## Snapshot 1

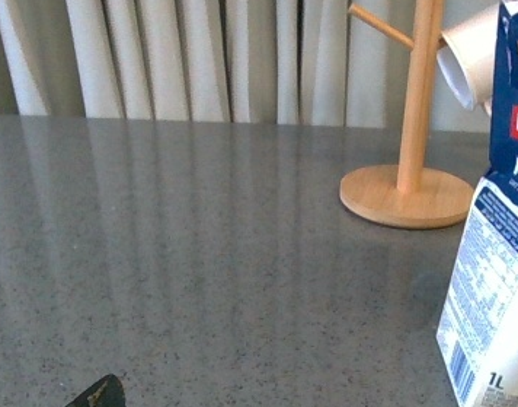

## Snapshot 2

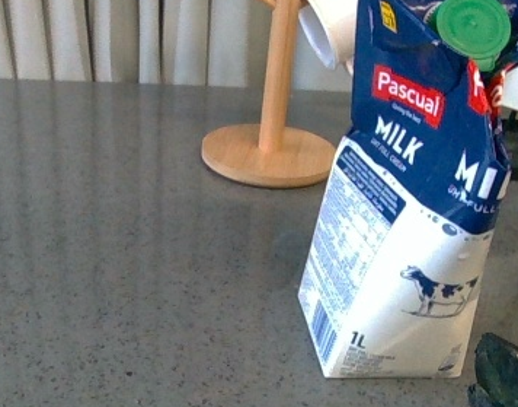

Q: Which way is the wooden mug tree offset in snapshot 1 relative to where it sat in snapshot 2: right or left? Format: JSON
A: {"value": "right"}
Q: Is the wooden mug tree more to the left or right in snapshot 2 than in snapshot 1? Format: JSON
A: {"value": "left"}
